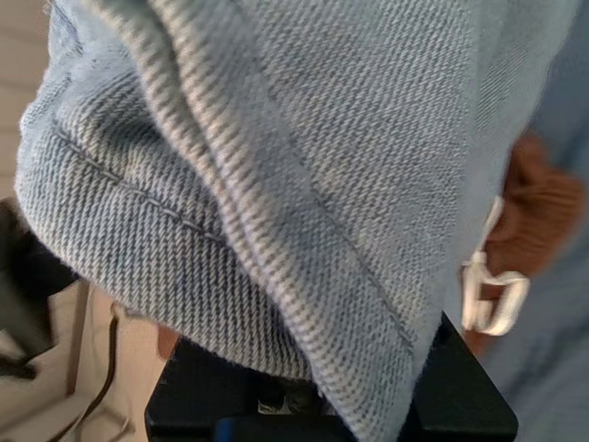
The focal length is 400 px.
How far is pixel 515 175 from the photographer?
1.018ft

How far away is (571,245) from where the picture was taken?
33.5cm

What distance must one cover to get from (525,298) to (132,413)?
1.609 meters

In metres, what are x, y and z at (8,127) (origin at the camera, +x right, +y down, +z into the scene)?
(-0.833, -0.270, 1.094)

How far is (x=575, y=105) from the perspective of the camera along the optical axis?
12.04 inches

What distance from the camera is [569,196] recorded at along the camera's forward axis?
1.010 feet

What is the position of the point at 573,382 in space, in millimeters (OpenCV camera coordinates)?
(237, 137, 344)

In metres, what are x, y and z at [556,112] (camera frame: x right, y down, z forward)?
(0.201, -0.083, 0.313)

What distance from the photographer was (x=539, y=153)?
311mm

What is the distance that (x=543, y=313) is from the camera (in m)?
0.351

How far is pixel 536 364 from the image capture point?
358 mm

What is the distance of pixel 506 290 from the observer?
33.1 centimetres

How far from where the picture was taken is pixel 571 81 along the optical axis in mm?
306
